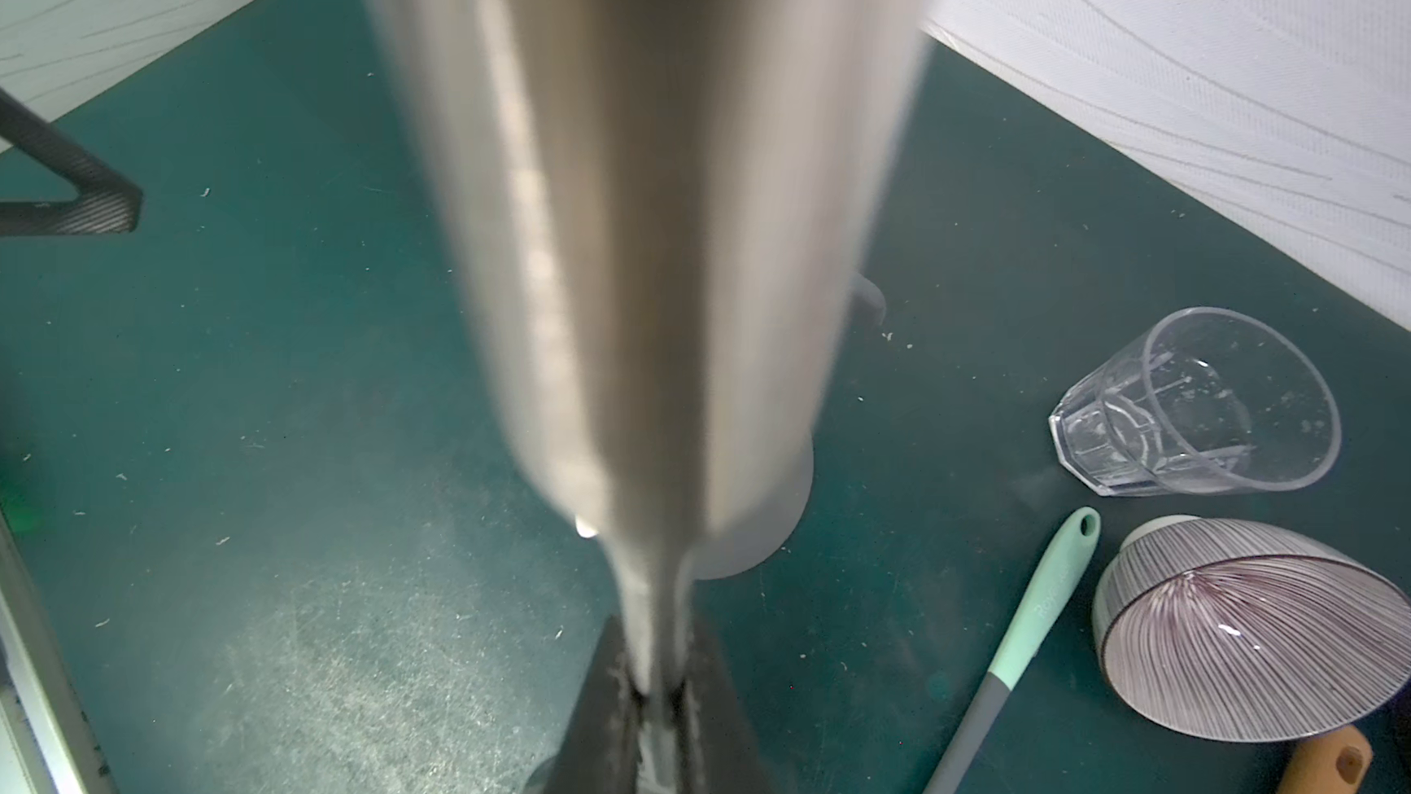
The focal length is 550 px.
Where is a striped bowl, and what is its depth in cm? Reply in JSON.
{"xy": [1251, 632], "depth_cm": 25.1}
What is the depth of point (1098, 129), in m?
0.443
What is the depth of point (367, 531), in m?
0.333
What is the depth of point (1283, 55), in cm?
34.4
